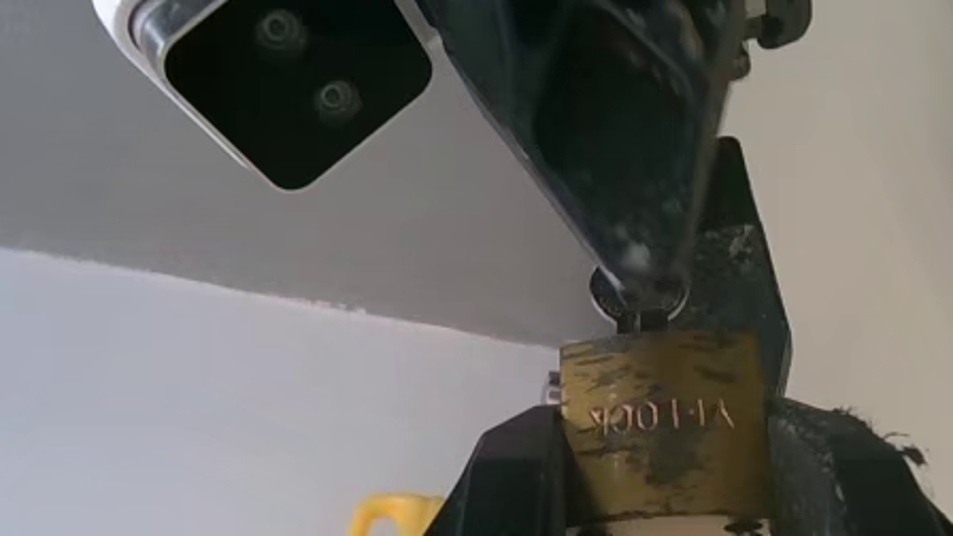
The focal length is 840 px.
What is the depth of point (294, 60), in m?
0.15
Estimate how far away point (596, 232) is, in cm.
9.7
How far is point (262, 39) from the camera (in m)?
0.14
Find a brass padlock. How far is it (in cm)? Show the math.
Location: (666, 428)
Edge pixels: (665, 332), (665, 515)
Span in pixels = 515 - 332 = 183 px
Real span ~ 2.1 cm
Distance from the camera = focal length * real span / span in pixels = 840 * 2.1 / 183 = 9.6 cm
